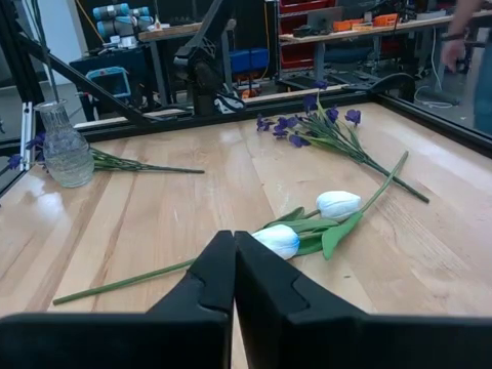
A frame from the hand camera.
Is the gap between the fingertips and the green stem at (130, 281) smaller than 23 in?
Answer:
Yes.
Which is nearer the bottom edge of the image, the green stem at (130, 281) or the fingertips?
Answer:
The green stem at (130, 281).
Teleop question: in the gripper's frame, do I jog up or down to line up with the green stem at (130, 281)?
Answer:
Down.
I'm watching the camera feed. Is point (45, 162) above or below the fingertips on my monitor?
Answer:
Above.
